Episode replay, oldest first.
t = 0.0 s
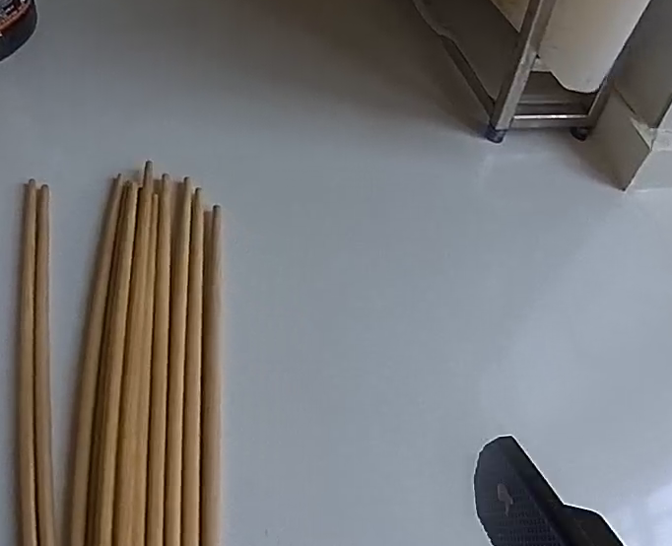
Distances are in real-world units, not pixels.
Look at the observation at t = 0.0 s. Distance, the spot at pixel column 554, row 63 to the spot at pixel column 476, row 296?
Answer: 13.1 centimetres
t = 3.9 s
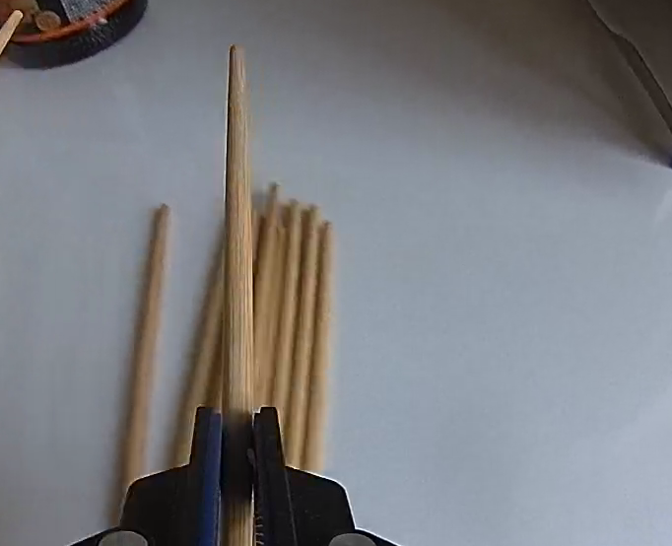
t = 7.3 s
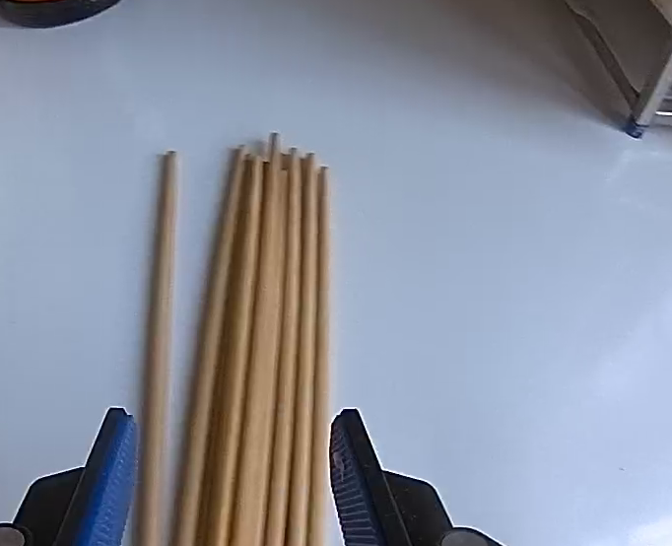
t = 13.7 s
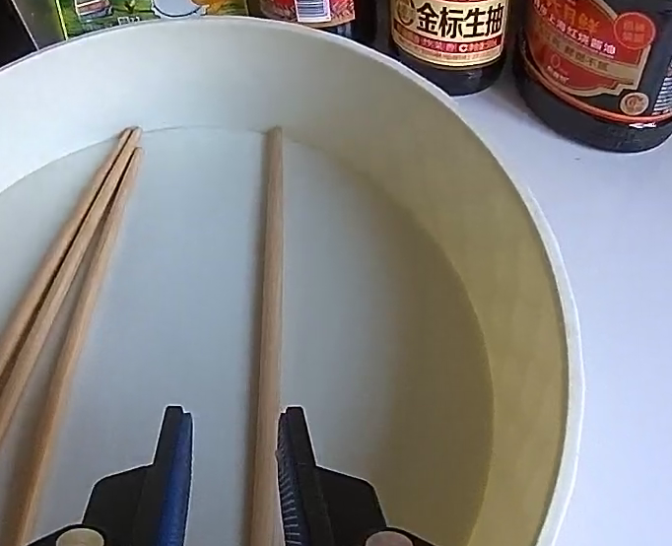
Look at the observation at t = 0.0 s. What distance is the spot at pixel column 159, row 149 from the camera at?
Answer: 31.9 centimetres
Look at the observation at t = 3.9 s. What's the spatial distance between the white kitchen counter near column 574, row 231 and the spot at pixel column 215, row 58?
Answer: 21.1 centimetres
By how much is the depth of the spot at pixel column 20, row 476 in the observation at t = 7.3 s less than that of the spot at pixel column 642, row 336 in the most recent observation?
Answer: 3.4 centimetres
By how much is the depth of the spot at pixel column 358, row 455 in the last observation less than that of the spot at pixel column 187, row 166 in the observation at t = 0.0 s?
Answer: 12.4 centimetres
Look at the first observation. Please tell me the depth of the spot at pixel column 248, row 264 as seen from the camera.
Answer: 28.4 centimetres
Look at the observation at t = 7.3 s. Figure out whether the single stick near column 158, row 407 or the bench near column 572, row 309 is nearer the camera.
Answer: the single stick
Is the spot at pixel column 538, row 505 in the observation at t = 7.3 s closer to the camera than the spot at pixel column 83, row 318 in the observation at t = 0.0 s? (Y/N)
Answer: Y
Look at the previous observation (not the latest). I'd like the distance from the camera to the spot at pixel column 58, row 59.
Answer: 31.7 centimetres
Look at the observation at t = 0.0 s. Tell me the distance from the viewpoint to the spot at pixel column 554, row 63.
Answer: 29.5 centimetres
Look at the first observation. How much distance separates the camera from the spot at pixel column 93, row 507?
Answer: 20.5 centimetres
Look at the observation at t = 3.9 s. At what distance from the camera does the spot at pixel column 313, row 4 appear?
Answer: 34.8 centimetres
